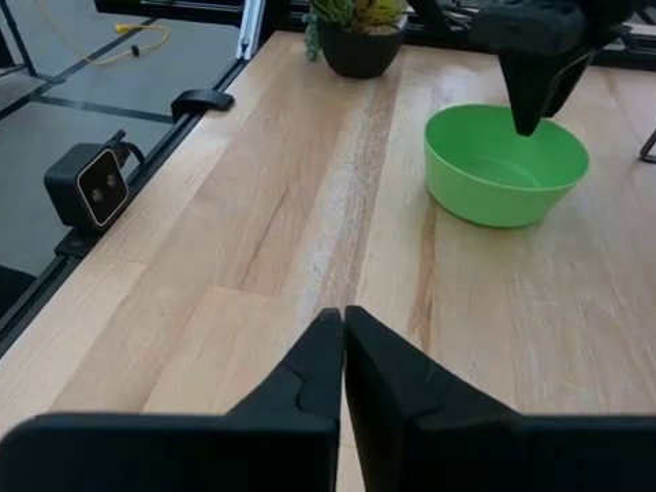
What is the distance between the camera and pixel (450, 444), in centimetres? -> It's 5 cm away.
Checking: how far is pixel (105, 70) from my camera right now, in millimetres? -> I'd estimate 2097 mm.
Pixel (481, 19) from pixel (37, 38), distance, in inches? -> roughly 105 in
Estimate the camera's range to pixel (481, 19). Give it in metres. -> Roughly 0.29 m.
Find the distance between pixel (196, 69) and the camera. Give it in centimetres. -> It's 213 cm away.
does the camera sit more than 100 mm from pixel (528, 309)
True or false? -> True
